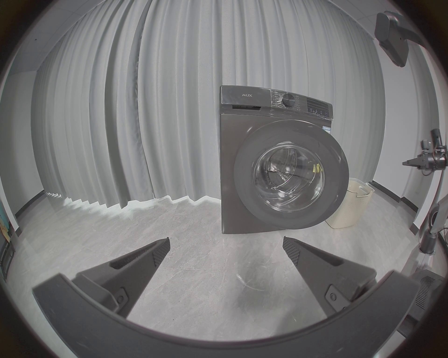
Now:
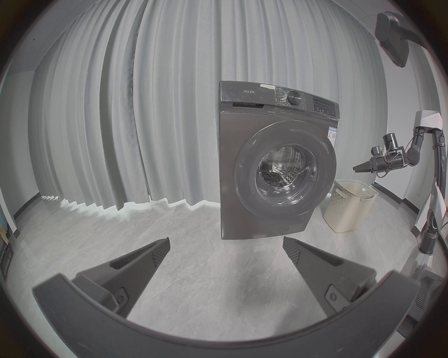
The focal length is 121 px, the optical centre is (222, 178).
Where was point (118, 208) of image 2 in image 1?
[122, 206]
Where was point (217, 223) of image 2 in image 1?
[217, 219]
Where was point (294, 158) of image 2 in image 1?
[291, 157]
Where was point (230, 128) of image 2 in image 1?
[230, 128]
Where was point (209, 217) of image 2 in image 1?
[210, 213]
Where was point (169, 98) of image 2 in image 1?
[172, 100]
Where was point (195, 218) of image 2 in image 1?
[196, 214]
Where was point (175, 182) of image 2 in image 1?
[177, 180]
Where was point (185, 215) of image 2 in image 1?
[187, 212]
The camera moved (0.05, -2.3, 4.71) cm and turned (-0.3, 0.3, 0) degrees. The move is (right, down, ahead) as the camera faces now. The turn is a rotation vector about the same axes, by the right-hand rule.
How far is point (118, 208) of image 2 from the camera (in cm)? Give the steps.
Match in image 1: (122, 206)
Lens distortion: too large to triangulate
Estimated depth ≈ 90.1 cm
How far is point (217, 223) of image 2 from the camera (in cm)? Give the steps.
Match in image 1: (217, 219)
Lens distortion: small
Corrected for the turn = (217, 219) rotated by (0.3, -0.3, 0) degrees = (216, 218)
Disparity in y = 218 - 223 = -5 px, too small to triangulate
Estimated depth ≈ 88.4 cm
